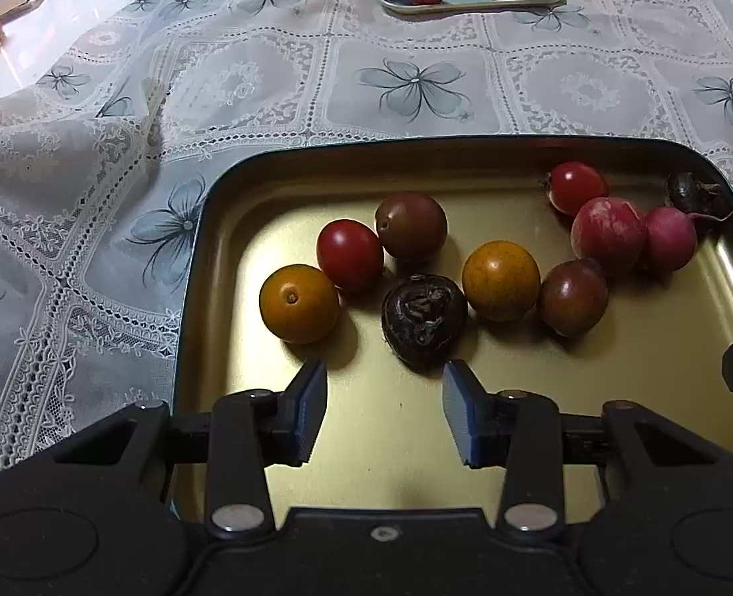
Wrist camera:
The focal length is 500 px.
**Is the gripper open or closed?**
The gripper is open.

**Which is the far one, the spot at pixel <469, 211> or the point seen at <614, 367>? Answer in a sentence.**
The spot at pixel <469, 211> is further away.

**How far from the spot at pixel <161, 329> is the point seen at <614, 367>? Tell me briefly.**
Roughly 24.0 centimeters in a straight line.

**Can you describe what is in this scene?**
A black gripper reaches over a gold-coloured tray holding a scattering of small round produce in orange, red, pink, brownish and very dark colours. The tray sits on a pale cloth with a lace-like pattern and blue-grey flowers.

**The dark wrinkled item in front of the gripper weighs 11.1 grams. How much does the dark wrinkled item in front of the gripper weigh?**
11.1 grams

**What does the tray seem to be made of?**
It seems to be made of metal.

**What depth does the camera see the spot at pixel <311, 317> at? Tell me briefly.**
Close to 22.5 centimeters.

